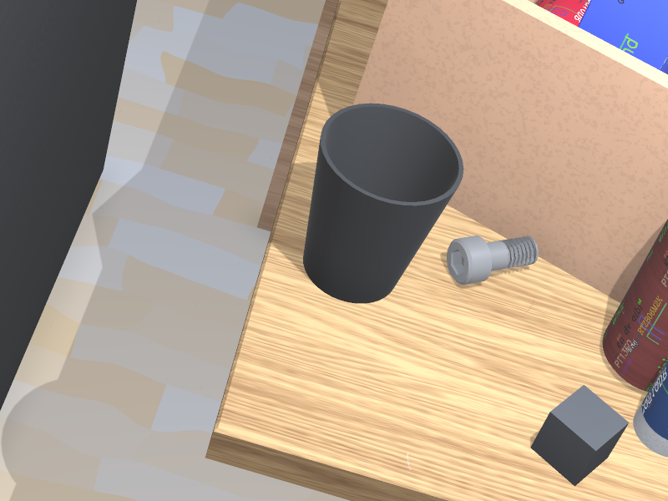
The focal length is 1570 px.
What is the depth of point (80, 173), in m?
1.794
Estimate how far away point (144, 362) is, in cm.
181.7
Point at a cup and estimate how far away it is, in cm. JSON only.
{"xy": [363, 224], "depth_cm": 94.9}
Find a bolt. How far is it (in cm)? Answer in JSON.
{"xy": [488, 256], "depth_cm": 103.2}
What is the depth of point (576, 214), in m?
1.051
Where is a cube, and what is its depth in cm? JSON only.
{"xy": [579, 435], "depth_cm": 93.0}
